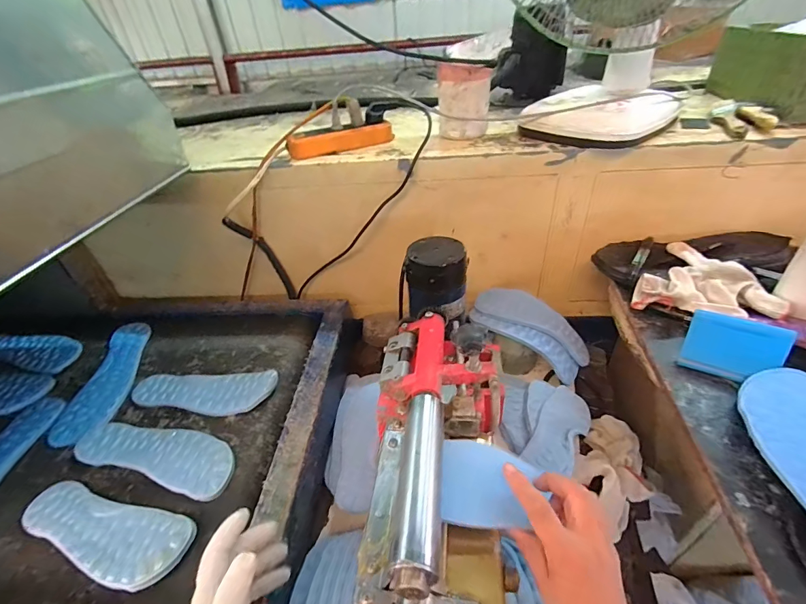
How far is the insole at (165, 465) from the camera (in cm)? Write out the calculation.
Endpoints: (85, 435), (228, 482)
True size ≈ 21.1 cm
Apparent size = sqrt((228 - 85)^2 + (482 - 435)^2) = 151 px
Focal length ≈ 380 px
Depth = focal length * true size / apparent size = 380 * 21.1 / 151 = 53.1 cm
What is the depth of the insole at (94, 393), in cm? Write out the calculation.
Endpoints: (147, 324), (65, 447)
True size ≈ 25.6 cm
Apparent size = sqrt((147 - 65)^2 + (447 - 324)^2) = 148 px
Depth = focal length * true size / apparent size = 380 * 25.6 / 148 = 65.7 cm
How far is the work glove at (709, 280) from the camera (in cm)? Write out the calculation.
Endpoints: (632, 292), (790, 304)
True size ≈ 23.1 cm
Apparent size = sqrt((790 - 632)^2 + (304 - 292)^2) = 158 px
Depth = focal length * true size / apparent size = 380 * 23.1 / 158 = 55.6 cm
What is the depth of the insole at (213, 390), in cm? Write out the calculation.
Endpoints: (131, 397), (273, 391)
True size ≈ 22.9 cm
Apparent size = sqrt((273 - 131)^2 + (397 - 391)^2) = 142 px
Depth = focal length * true size / apparent size = 380 * 22.9 / 142 = 61.3 cm
